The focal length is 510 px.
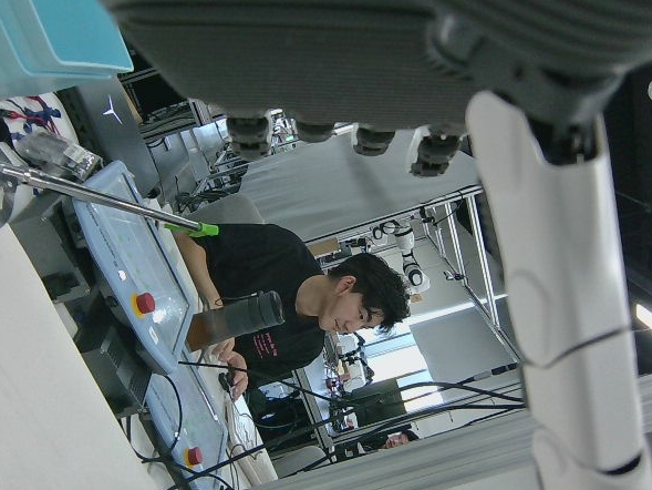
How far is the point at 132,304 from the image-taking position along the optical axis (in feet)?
2.29

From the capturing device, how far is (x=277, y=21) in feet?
0.24

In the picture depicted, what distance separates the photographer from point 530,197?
0.249ft

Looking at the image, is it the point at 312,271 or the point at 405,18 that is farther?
the point at 312,271

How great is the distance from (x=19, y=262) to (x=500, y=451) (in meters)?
0.57

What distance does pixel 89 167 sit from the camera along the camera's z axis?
0.77 metres

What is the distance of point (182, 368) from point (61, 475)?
48.9 centimetres

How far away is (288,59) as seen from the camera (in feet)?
0.26

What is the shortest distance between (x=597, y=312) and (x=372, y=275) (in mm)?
1381

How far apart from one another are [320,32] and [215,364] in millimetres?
1120

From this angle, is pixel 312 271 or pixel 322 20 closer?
pixel 322 20

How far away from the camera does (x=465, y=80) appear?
3.26 inches

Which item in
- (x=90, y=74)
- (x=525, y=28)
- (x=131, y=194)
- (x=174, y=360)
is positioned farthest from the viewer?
(x=131, y=194)

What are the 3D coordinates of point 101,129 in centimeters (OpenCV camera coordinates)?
(-41.9, -21.6, 95.6)

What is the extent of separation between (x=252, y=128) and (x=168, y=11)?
0.08m

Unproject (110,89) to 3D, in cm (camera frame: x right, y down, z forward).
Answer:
(-44.5, -32.1, 105.7)

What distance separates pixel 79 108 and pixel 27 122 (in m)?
0.16

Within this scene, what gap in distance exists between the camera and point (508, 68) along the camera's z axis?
0.233ft

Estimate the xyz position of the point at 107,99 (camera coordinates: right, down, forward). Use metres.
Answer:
(-0.440, -0.294, 1.033)

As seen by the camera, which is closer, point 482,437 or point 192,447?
point 482,437

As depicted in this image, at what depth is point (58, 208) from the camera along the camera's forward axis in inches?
25.78

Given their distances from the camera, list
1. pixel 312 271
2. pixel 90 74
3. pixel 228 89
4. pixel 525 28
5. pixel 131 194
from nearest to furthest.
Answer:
pixel 525 28 < pixel 228 89 < pixel 90 74 < pixel 131 194 < pixel 312 271

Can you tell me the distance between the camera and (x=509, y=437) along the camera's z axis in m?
0.61
